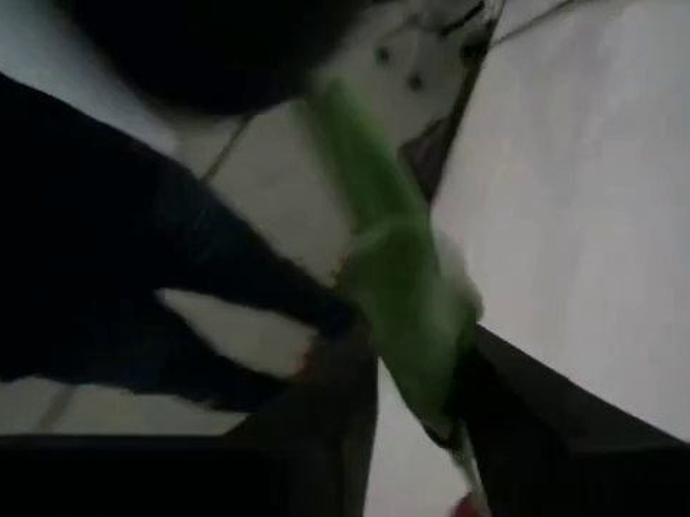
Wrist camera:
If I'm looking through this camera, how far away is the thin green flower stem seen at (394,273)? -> 84 millimeters
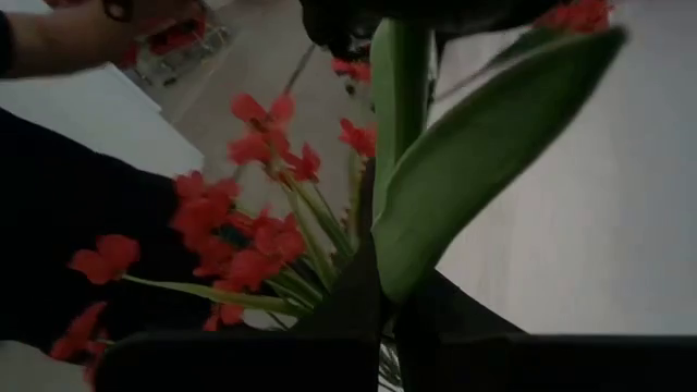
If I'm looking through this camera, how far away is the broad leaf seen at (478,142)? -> 65 millimeters
